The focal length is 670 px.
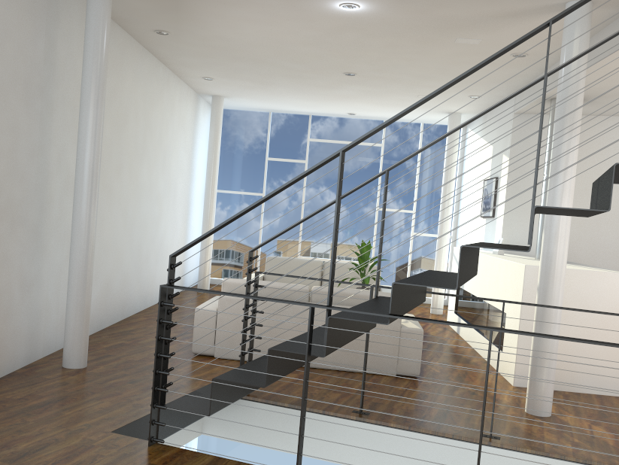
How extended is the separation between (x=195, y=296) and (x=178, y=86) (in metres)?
2.40

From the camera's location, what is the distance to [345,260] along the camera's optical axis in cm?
908

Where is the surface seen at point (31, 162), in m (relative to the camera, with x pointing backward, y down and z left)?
(-3.88, -0.41, 1.64)

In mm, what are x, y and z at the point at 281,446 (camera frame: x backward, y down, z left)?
(-3720, 1201, 156)

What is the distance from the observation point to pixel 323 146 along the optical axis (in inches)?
357

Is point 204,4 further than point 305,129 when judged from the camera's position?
No

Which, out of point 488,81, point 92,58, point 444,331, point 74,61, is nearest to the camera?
point 92,58

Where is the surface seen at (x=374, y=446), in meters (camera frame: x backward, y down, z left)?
(-3.55, 1.14, -0.34)

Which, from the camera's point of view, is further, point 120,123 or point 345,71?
point 345,71

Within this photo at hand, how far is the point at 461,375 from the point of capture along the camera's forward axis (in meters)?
4.84

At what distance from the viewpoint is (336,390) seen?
4.09m

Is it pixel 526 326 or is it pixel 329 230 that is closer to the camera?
pixel 526 326

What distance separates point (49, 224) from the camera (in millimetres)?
4193

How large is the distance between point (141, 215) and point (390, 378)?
2.89 m

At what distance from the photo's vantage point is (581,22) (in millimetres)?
3863

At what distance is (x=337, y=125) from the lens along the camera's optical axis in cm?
907

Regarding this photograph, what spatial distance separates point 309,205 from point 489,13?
5120 millimetres

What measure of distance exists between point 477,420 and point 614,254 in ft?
10.7

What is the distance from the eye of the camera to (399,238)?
907 centimetres

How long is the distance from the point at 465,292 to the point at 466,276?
3.90 m

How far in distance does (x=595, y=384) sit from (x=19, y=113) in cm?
407

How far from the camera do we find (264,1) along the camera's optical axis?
4316 mm

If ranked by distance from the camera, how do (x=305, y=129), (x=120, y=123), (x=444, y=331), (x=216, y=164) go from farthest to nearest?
(x=305, y=129)
(x=216, y=164)
(x=444, y=331)
(x=120, y=123)
